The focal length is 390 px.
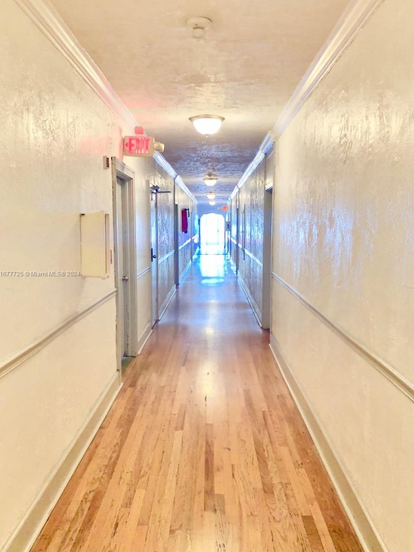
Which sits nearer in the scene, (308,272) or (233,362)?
(308,272)

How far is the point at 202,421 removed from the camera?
297cm

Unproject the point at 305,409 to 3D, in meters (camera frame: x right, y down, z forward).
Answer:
(0.75, 1.02, 2.97)

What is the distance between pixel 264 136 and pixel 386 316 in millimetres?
3735

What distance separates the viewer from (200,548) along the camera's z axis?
1.80 meters

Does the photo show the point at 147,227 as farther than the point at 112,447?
Yes

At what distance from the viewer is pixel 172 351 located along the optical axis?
4.61 metres

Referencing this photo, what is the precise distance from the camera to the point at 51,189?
2.09 meters

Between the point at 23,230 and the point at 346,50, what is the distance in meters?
1.90

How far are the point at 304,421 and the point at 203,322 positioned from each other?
10.3 ft

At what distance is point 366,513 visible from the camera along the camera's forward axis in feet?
5.83

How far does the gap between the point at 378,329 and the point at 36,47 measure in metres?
2.07

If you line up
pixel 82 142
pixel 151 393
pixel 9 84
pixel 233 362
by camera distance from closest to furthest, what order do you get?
pixel 9 84
pixel 82 142
pixel 151 393
pixel 233 362

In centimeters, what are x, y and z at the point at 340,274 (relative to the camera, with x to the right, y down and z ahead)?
(76, -1, 220)

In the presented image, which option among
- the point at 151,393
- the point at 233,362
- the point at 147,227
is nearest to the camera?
the point at 151,393

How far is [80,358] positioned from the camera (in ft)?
8.43

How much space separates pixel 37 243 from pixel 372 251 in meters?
1.58

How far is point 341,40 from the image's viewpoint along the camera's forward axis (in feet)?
6.92

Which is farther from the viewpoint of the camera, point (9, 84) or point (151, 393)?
point (151, 393)

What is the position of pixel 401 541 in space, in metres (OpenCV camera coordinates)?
(0.72, 0.98, 1.44)

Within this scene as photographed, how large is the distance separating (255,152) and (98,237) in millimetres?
4190

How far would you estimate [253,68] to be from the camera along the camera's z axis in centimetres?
269

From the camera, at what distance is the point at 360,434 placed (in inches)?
74.1
